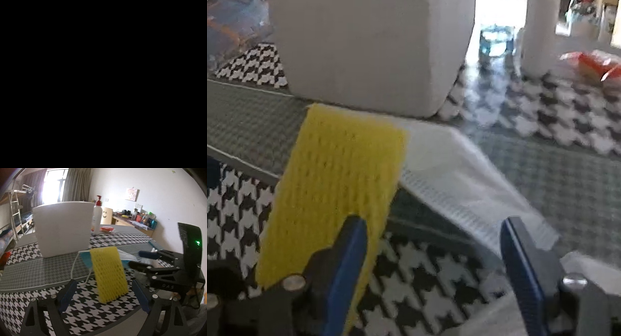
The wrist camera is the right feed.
Q: Estimate the extra distance from the camera to pixel (379, 81) compared with pixel (617, 312). Reply in plain English.
A: About 19.1 centimeters further away.
Q: Estimate the extra distance from the camera to the white pump bottle located at (541, 1) compared with pixel (250, 205). Reply in plain English.
A: About 4.5 centimeters further away.
Q: Estimate the extra distance from the camera to pixel (595, 124) compared with pixel (253, 250). Reply in plain English.
A: About 6.8 centimeters further away.
Q: Estimate the extra distance from the camera to the red packet located at (604, 66) compared with pixel (306, 137). Reply in plain English.
A: About 13.5 centimeters further away.
